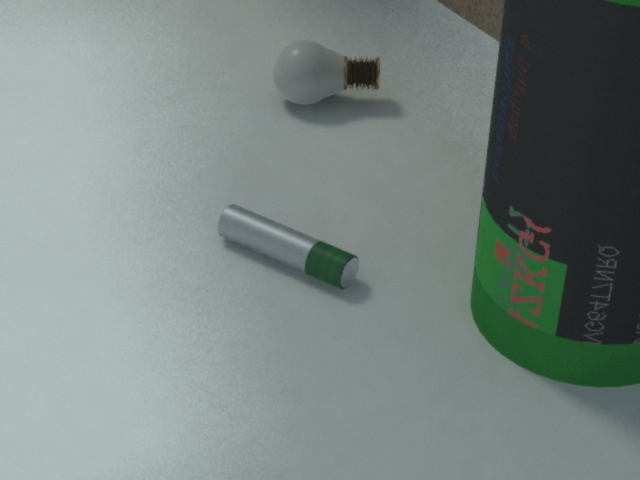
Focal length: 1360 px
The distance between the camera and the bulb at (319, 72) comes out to 45.8 cm.
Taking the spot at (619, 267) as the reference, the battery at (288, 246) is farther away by 5.6 cm.
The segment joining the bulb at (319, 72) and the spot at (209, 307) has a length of 11.2 cm.
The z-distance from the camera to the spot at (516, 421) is 34.8 cm.
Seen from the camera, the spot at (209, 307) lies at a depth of 38.2 cm.
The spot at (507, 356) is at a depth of 36.7 cm.
